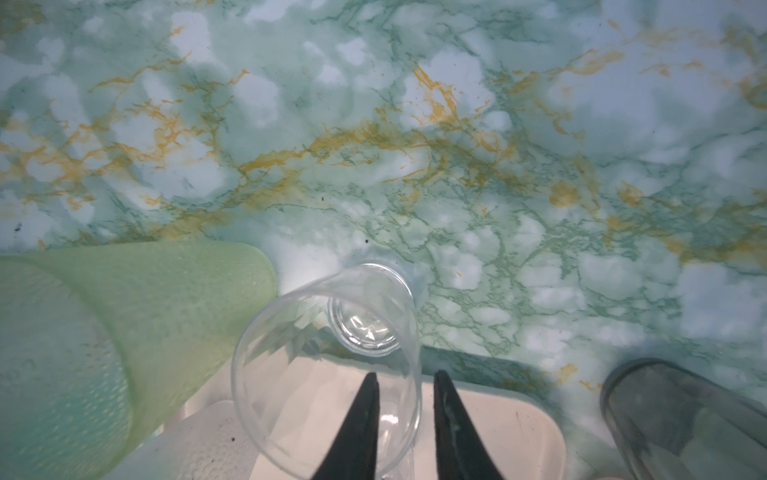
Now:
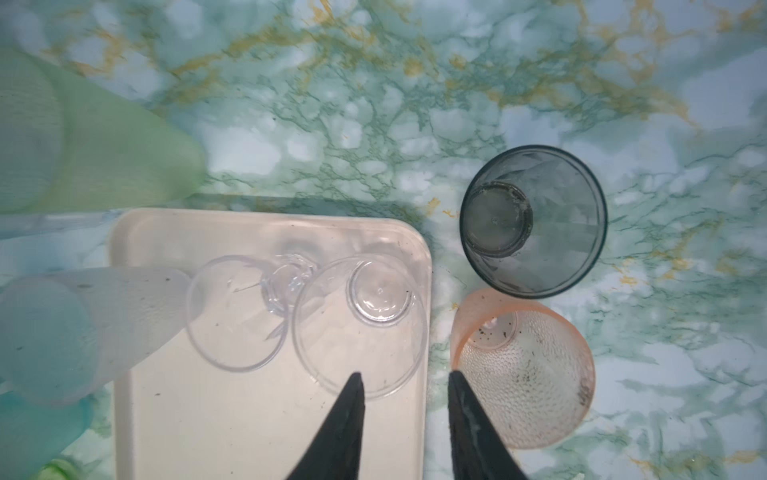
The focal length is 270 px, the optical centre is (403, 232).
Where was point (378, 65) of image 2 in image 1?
[514, 187]
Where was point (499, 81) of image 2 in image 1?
[687, 227]
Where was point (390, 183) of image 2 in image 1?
[512, 337]
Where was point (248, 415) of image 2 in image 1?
out of view
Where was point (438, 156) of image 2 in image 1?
[583, 313]
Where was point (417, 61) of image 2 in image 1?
[570, 188]
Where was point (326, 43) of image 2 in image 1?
[445, 150]
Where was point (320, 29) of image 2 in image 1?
[438, 131]
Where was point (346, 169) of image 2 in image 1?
[455, 314]
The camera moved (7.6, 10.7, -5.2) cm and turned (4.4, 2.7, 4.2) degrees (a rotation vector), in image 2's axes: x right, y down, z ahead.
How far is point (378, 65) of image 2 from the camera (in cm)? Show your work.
Match in image 1: (514, 187)
Lens distortion: small, but non-square pixels can throw off triangulation
Depth ≈ 21.3 cm
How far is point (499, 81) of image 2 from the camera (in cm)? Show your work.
Match in image 1: (687, 227)
Lens distortion: small, but non-square pixels can throw off triangulation
Depth ≈ 20.8 cm
